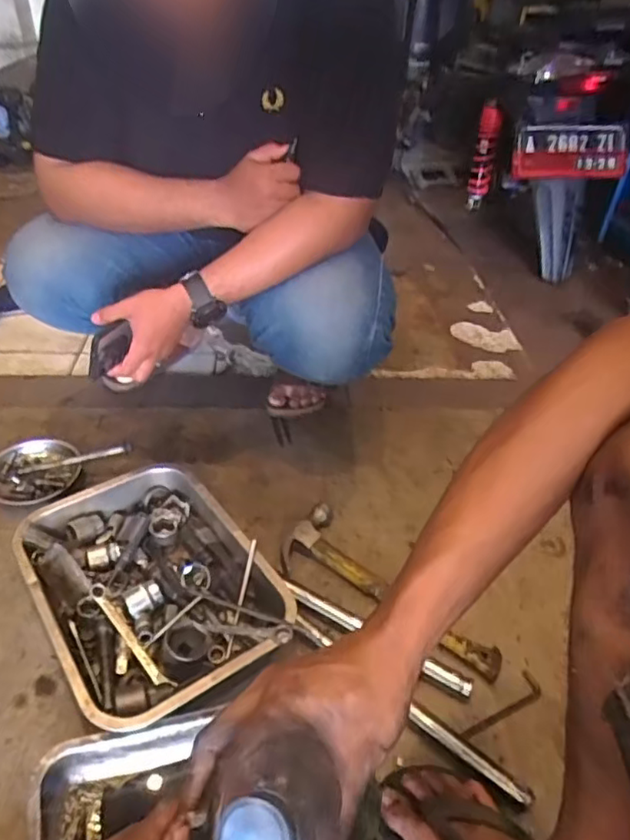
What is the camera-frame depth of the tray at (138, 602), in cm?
78.3
